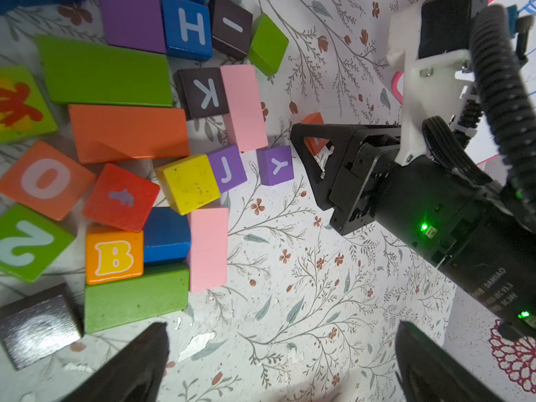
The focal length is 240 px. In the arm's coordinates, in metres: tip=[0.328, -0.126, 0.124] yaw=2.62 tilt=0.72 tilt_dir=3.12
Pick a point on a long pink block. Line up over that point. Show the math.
Long pink block: at (245, 128)
Spot straight below the gripper: (199, 253)
Gap right in the image ~ 0.041 m
Gap up in the image ~ 0.088 m
Image right, in the arm's axes = (cos(yaw), sin(yaw)) = (cos(2.62), sin(2.62)) = (-0.867, 0.498)
Image up, in the arm's axes = (-sin(yaw), cos(yaw)) = (-0.498, -0.867)
Move = gap right * image right + gap up * image up = 0.041 * (-0.867, 0.498) + 0.088 * (-0.498, -0.867) = (-0.079, -0.056) m
Goal = tip + move = (0.328, -0.126) + (-0.079, -0.056) = (0.249, -0.182) m
Length of the move = sqrt((-0.079)**2 + (-0.056)**2) = 0.097 m
Lined up to begin with (within 0.02 m)? 0.097 >= 0.02, so no
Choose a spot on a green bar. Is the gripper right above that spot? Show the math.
Green bar: at (122, 302)
Spot straight below the gripper: (199, 253)
Gap right in the image ~ -0.049 m
Gap up in the image ~ -0.019 m
Image right, in the arm's axes = (cos(yaw), sin(yaw)) = (cos(2.62), sin(2.62)) = (-0.867, 0.498)
Image up, in the arm's axes = (-sin(yaw), cos(yaw)) = (-0.498, -0.867)
Move = gap right * image right + gap up * image up = -0.049 * (-0.867, 0.498) + (-0.019) * (-0.498, -0.867) = (0.052, -0.008) m
Goal = tip + move = (0.328, -0.126) + (0.052, -0.008) = (0.380, -0.134) m
Length of the move = sqrt(0.052**2 + (-0.008)**2) = 0.053 m
Lined up (within 0.02 m)? 0.053 >= 0.02, so no
